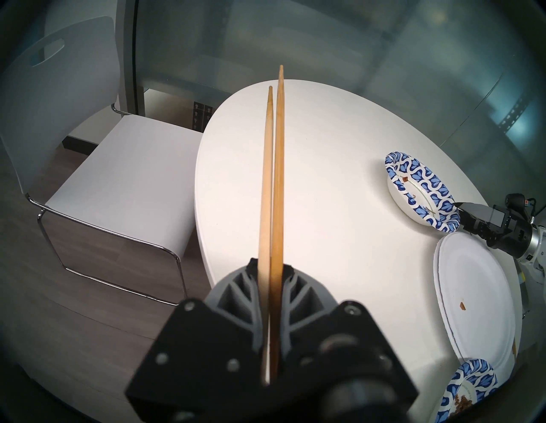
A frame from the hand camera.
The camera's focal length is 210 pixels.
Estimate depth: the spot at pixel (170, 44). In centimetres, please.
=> 66.6 centimetres
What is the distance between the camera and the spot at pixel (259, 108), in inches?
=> 15.3 inches
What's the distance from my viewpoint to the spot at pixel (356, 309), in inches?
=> 3.1 inches
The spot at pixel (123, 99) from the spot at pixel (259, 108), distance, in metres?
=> 0.742 metres
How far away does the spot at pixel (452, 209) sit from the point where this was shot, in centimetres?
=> 35.7 centimetres
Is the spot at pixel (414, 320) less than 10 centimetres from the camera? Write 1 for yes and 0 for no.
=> 0
